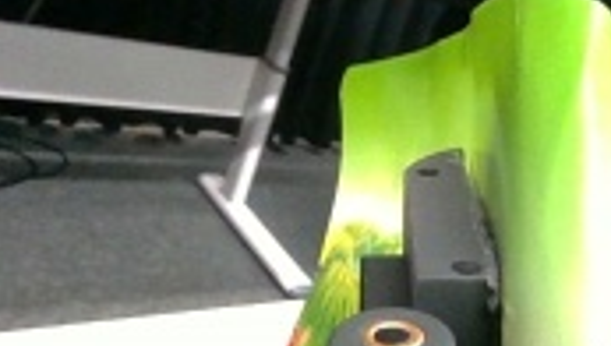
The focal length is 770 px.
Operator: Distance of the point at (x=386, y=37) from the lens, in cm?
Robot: around 232.0 cm
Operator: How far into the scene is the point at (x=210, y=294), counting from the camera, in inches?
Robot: around 62.8 in
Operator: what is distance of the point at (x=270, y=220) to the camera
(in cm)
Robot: around 193.1 cm
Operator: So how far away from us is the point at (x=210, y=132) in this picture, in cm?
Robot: around 222.8 cm
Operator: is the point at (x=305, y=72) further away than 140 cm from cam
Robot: yep
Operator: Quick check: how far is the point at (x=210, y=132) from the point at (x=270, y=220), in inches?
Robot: around 16.5 in
